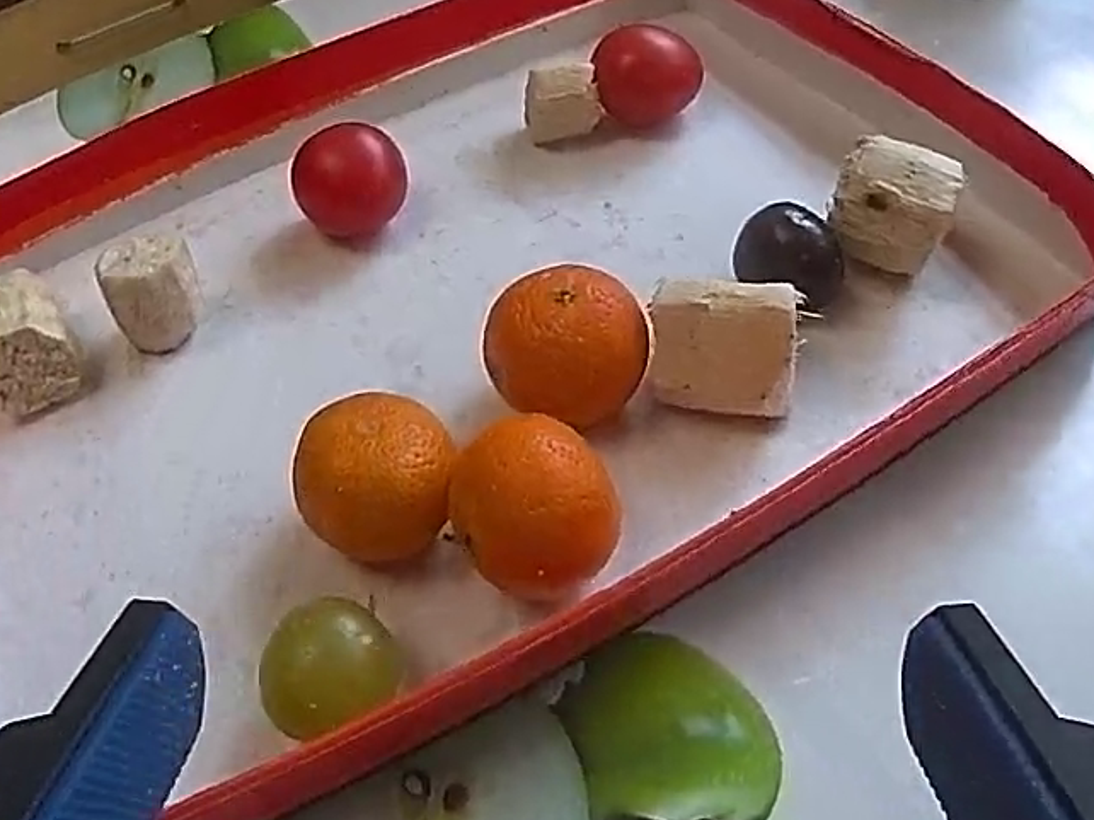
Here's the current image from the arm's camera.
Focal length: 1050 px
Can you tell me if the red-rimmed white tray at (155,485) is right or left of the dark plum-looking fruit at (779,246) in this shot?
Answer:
left
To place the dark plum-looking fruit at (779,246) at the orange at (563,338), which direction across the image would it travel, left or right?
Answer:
left
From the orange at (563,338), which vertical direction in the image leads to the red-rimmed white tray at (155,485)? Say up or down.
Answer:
down
